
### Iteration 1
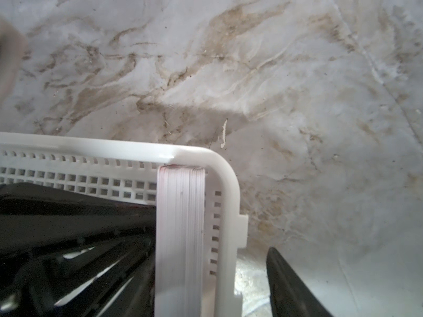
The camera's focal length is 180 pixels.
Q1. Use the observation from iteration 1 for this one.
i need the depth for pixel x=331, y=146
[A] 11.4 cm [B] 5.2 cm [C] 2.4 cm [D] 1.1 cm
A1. A


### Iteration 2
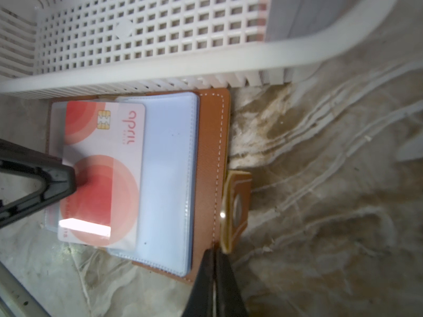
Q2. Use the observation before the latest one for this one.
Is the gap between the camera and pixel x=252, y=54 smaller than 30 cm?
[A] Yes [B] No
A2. A

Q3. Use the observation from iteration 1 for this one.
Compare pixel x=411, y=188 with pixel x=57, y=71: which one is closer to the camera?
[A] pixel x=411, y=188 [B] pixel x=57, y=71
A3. A

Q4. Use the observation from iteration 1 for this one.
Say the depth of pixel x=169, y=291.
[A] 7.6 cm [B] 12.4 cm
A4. A

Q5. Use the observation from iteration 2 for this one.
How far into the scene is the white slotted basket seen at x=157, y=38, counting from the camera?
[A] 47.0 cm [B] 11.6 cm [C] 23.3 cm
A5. B

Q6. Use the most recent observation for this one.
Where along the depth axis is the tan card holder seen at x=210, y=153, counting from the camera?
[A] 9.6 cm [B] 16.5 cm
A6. A

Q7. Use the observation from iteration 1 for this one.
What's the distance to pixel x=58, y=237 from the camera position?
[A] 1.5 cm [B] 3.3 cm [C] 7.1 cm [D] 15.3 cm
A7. C

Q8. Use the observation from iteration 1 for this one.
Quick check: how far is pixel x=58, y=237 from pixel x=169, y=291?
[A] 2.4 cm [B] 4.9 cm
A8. B

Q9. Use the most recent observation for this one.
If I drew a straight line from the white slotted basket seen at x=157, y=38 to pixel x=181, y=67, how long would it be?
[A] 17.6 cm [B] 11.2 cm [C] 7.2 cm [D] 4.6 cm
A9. C

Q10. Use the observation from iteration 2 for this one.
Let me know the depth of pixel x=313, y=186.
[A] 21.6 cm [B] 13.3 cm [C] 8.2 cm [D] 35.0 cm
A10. C

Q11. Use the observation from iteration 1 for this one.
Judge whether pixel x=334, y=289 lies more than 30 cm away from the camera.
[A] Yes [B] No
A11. B

